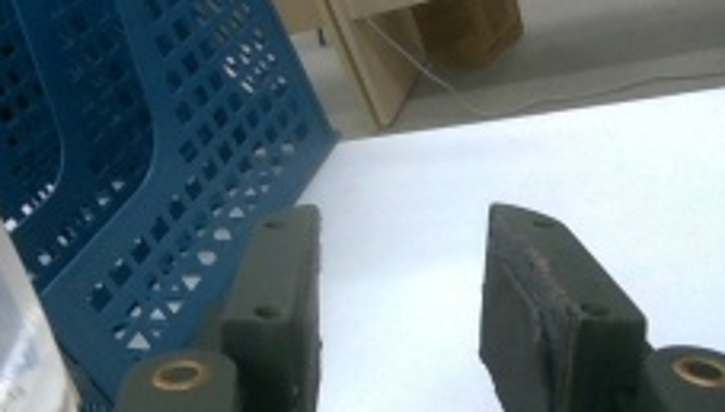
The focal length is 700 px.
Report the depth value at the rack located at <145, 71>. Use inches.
about 14.5 in
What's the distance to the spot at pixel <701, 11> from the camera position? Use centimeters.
about 182.9 cm
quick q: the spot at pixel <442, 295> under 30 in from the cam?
yes
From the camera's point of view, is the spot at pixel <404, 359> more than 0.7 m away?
no
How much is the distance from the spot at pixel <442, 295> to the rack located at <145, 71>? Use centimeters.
about 19.5 cm
